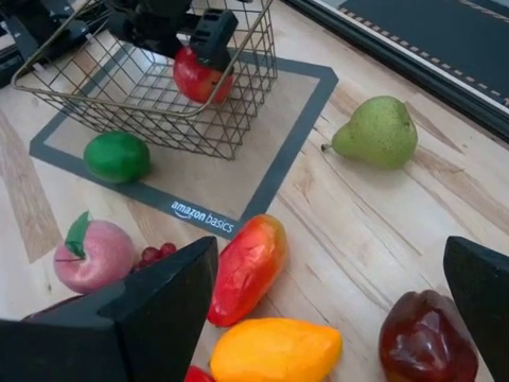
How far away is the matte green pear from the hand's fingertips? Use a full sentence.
The distance from the fingertips to the matte green pear is 28 centimeters.
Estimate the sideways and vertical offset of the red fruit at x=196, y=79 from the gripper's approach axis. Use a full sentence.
In the gripper frame, pointing the fingers straight at the red fruit at x=196, y=79 calls for a shift of 14 centimeters to the left and 4 centimeters up.
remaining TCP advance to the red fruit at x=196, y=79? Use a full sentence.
The axial distance from the jaws to the red fruit at x=196, y=79 is 36 centimeters.
